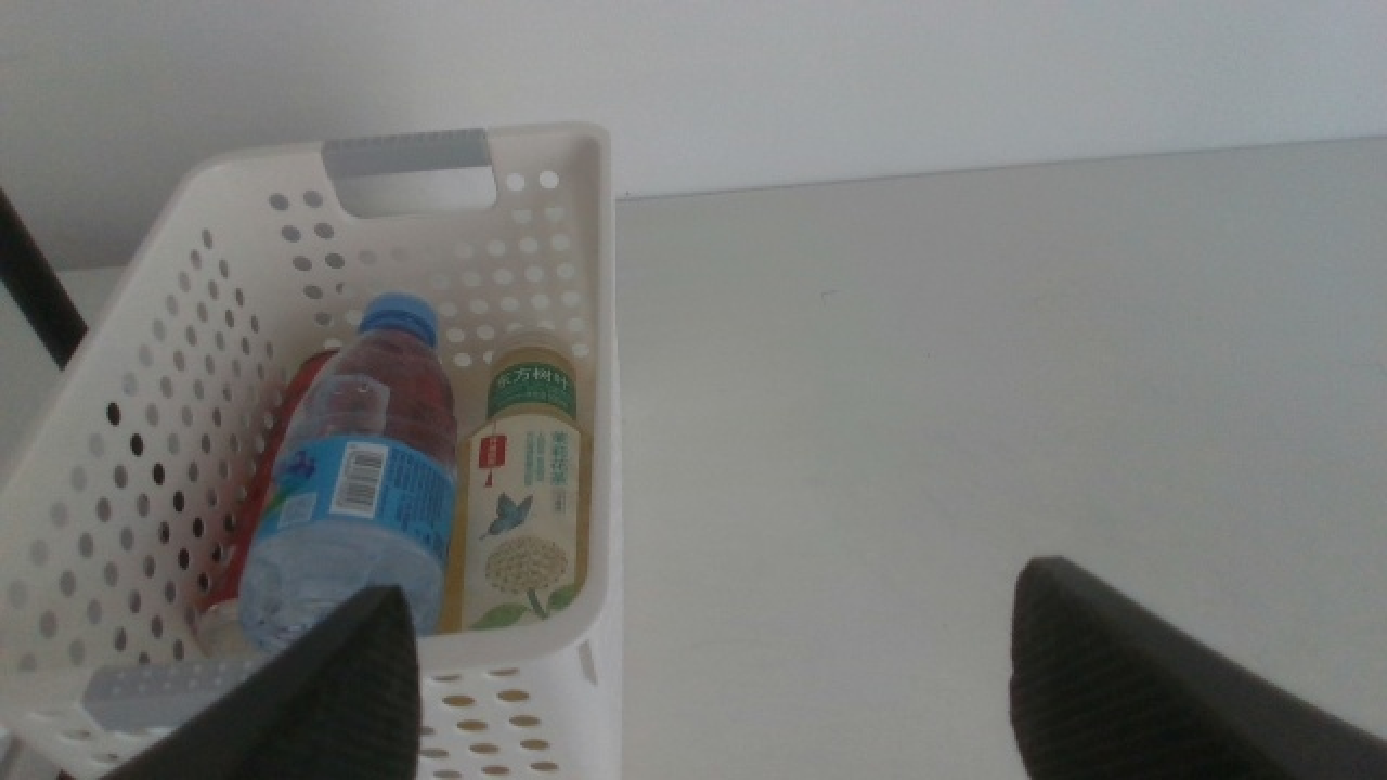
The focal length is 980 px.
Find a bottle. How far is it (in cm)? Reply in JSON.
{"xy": [354, 531], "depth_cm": 31.8}
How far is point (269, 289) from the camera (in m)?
0.452
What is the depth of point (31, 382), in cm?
54.0
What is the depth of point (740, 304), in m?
0.552
